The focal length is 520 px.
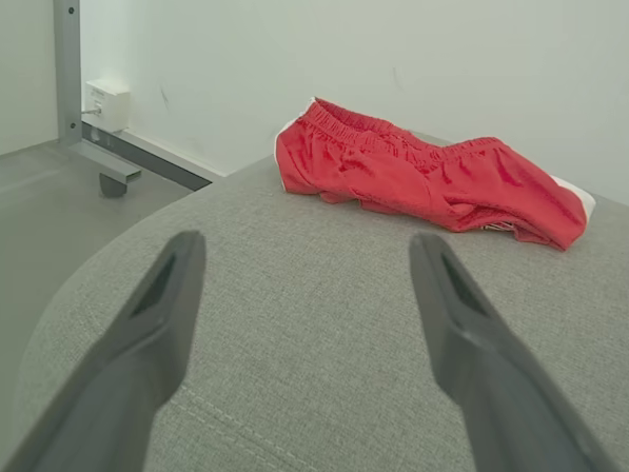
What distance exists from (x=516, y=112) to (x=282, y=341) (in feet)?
1.964

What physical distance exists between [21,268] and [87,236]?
0.136 metres

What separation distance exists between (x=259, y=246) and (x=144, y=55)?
81.1 cm

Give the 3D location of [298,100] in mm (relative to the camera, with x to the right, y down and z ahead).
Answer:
(-28, -240, 897)

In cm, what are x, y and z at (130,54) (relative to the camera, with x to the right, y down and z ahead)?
(-38.2, -37.9, 102.9)

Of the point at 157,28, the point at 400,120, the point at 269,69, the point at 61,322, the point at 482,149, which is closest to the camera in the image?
the point at 61,322

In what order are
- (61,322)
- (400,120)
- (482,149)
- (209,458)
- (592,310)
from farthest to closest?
(400,120) > (482,149) > (592,310) > (61,322) > (209,458)

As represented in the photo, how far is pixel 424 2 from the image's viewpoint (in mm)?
752

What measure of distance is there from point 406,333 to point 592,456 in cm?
24.9

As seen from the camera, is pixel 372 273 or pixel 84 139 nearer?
pixel 372 273

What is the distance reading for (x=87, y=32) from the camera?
1033 millimetres

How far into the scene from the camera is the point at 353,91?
846 millimetres

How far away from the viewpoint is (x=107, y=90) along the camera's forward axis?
1045mm

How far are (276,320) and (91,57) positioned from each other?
3.255 ft

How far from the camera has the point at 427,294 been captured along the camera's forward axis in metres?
0.095

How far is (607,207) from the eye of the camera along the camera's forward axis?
50.9 cm

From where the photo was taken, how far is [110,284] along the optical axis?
32.7 cm

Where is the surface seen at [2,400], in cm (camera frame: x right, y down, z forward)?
(-37.3, 19.8, 58.3)

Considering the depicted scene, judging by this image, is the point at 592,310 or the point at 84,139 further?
the point at 84,139

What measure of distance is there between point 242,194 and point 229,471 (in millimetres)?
230

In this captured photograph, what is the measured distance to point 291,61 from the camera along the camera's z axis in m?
0.877

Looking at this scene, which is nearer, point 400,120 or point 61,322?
point 61,322

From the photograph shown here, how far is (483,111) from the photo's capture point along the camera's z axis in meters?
0.769
